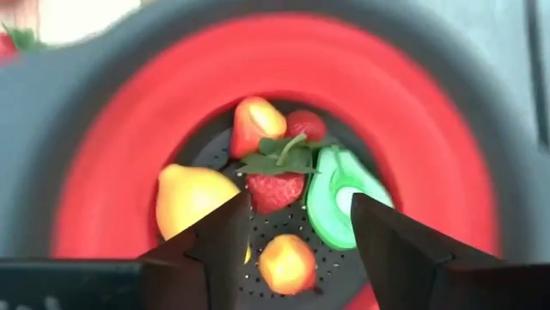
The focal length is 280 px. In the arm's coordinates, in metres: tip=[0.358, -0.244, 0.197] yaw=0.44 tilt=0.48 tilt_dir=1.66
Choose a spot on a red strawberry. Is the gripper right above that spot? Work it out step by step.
Red strawberry: at (273, 189)
Where the gripper would land: (281, 196)
Offset right in the picture ≈ -0.004 m
Offset up in the picture ≈ 0.003 m
Picture right, in the arm's axes = (cos(yaw), sin(yaw)) = (cos(0.44), sin(0.44)) = (0.905, 0.426)
Picture up, in the arm's axes = (-sin(yaw), cos(yaw)) = (-0.426, 0.905)
Move = offset right × picture right + offset up × picture up = -0.004 × (0.905, 0.426) + 0.003 × (-0.426, 0.905) = (-0.005, 0.001) m
Target = tip + move = (0.358, -0.244) + (-0.005, 0.001) = (0.353, -0.243) m
Distance to move = √((-0.005)² + 0.001²) = 0.005 m
Lined up (within 0.02 m)? 0.005 < 0.02, so yes
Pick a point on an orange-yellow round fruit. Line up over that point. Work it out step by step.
Orange-yellow round fruit: at (195, 189)
Where the gripper would land: (281, 196)
Offset right in the picture ≈ -0.044 m
Offset up in the picture ≈ 0.004 m
Picture right, in the arm's axes = (cos(yaw), sin(yaw)) = (cos(0.44), sin(0.44)) = (0.905, 0.426)
Picture up, in the arm's axes = (-sin(yaw), cos(yaw)) = (-0.426, 0.905)
Move = offset right × picture right + offset up × picture up = -0.044 × (0.905, 0.426) + 0.004 × (-0.426, 0.905) = (-0.042, -0.015) m
Target = tip + move = (0.358, -0.244) + (-0.042, -0.015) = (0.316, -0.259) m
Distance to move = √((-0.042)² + (-0.015)²) = 0.045 m
Lined up to begin with (within 0.02 m)? 0.045 ≥ 0.02, so no
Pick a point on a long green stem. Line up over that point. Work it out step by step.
Long green stem: at (301, 138)
Where the gripper would land: (281, 196)
Offset right in the picture ≈ 0.009 m
Offset up in the picture ≈ 0.031 m
Picture right, in the arm's axes = (cos(yaw), sin(yaw)) = (cos(0.44), sin(0.44)) = (0.905, 0.426)
Picture up, in the arm's axes = (-sin(yaw), cos(yaw)) = (-0.426, 0.905)
Move = offset right × picture right + offset up × picture up = 0.009 × (0.905, 0.426) + 0.031 × (-0.426, 0.905) = (-0.005, 0.032) m
Target = tip + move = (0.358, -0.244) + (-0.005, 0.032) = (0.353, -0.212) m
Distance to move = √((-0.005)² + 0.032²) = 0.032 m
Lined up to begin with (within 0.02 m)? 0.032 ≥ 0.02, so no
